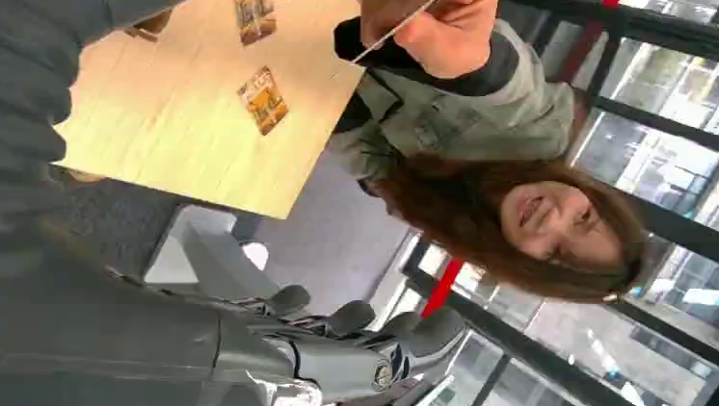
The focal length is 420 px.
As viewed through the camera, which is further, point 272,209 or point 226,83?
point 272,209

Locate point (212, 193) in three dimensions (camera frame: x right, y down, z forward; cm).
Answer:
(-20.2, -1.2, 57.0)

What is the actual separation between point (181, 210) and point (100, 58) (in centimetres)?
123.0

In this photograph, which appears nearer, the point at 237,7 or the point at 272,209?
the point at 237,7

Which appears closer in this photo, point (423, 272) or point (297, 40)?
point (297, 40)

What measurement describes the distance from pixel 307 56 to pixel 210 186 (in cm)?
22.6

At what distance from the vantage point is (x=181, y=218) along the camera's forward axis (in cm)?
153.8

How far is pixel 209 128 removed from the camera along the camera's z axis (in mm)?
516

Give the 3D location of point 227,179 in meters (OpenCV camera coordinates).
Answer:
(-0.183, -0.033, 0.579)

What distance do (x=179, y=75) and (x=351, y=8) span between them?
0.281 meters

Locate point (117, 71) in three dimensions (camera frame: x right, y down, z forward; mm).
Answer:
(-233, -126, 399)

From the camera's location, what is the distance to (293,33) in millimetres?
548

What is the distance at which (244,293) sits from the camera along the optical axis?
139.7 cm

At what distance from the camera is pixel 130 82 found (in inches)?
16.24

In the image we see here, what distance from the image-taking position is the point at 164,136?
472 millimetres

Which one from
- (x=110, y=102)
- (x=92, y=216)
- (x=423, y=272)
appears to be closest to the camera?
(x=110, y=102)

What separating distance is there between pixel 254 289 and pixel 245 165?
0.935 meters

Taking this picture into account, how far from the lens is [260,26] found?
50.3 centimetres

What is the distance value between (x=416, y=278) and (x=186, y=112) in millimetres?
3851

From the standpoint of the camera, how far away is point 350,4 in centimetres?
60.3

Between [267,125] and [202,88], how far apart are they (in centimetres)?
12.3

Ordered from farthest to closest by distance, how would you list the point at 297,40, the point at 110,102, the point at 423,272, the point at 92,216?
the point at 423,272
the point at 92,216
the point at 297,40
the point at 110,102

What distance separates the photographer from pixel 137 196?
136.6 centimetres
